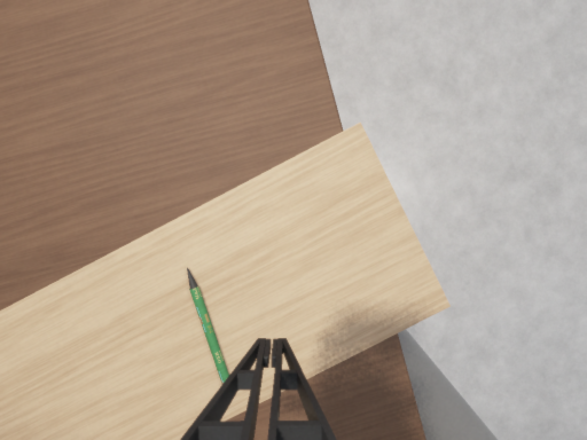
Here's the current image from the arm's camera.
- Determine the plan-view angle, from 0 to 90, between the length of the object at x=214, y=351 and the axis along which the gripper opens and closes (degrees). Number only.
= 73
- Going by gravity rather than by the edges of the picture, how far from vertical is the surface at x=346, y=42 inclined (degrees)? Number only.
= 90
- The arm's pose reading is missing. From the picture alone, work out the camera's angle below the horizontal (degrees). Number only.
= 84
